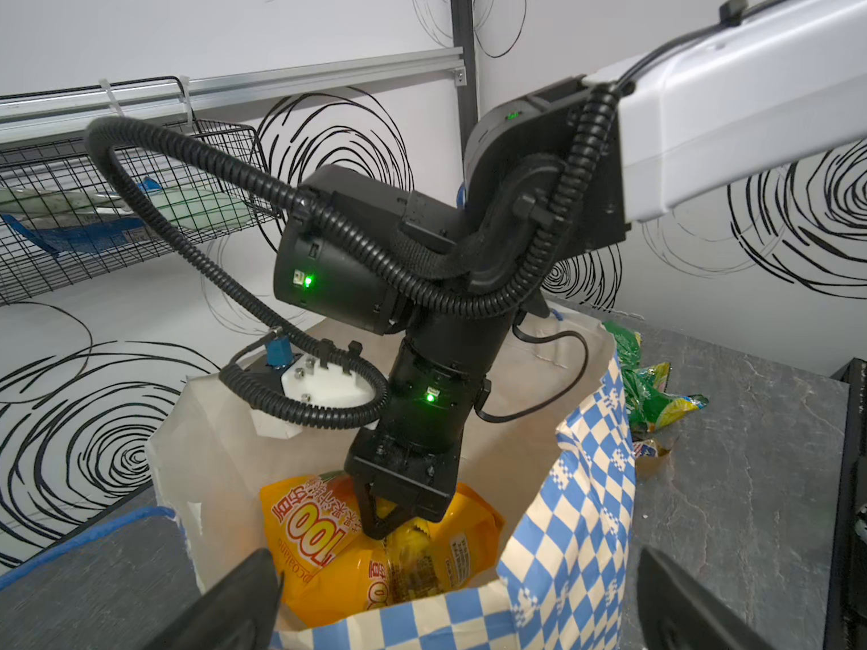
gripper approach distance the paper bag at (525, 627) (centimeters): 2.1
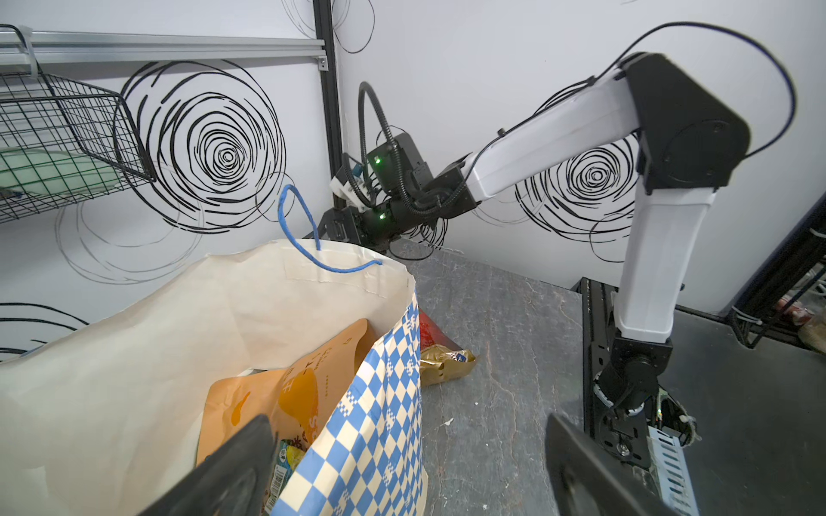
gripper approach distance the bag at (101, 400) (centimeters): 11.8
